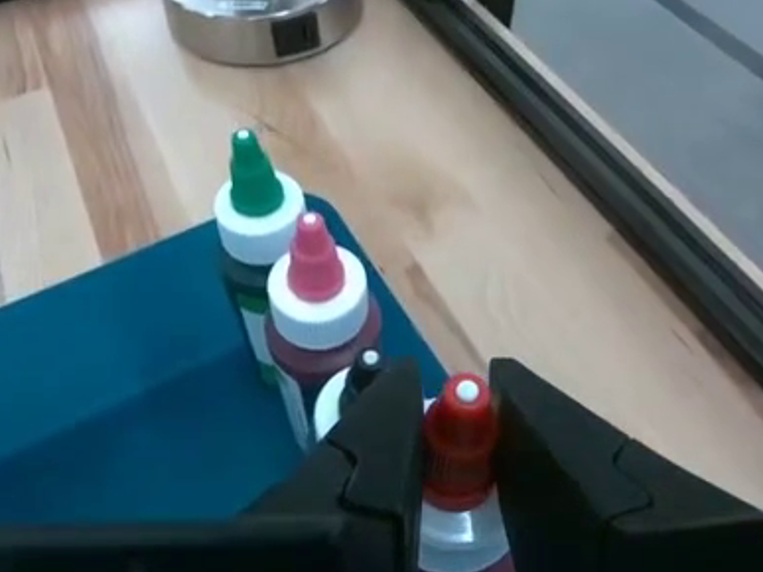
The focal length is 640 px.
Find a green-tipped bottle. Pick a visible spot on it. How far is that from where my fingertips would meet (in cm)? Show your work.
Where the fingertips would meet: at (453, 381), depth ~ 10.9 cm
Green-tipped bottle: at (253, 188), depth ~ 18.1 cm
Ahead = object depth - fingertip depth = 18.1 - 10.9 = 7.2 cm
Right of the fingertips ~ -5.0 cm
Down from the fingertips ~ -4.2 cm
Distance = sqrt(ahead**2 + right**2 + down**2) = sqrt(7.2**2 + (-5.0)**2 + (-4.2)**2) = 9.7 cm
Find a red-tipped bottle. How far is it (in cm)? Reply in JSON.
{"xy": [454, 430], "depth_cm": 9.1}
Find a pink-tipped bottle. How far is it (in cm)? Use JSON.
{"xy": [316, 286], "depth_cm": 16.5}
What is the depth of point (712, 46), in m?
1.848
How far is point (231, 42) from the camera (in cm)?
37.4
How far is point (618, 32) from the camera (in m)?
1.887
